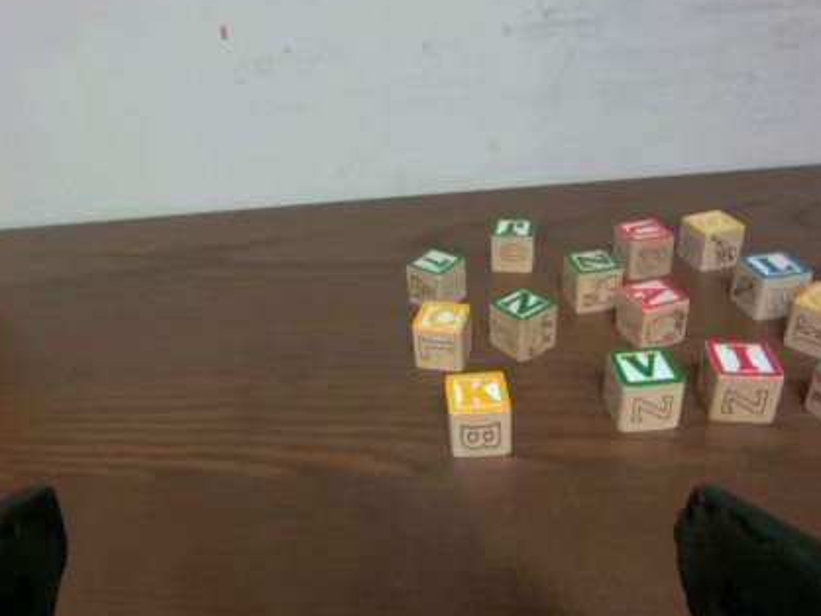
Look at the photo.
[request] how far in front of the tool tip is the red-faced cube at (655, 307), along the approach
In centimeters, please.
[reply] 25.3
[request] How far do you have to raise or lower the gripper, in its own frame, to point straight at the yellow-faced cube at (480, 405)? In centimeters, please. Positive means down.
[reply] 11.2
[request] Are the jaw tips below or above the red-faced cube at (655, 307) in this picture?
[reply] Below.
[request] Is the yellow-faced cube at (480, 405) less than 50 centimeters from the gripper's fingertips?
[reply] Yep.
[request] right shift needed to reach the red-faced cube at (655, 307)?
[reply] Yep.
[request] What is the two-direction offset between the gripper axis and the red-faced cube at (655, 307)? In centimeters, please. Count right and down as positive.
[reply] (16.6, 9.3)
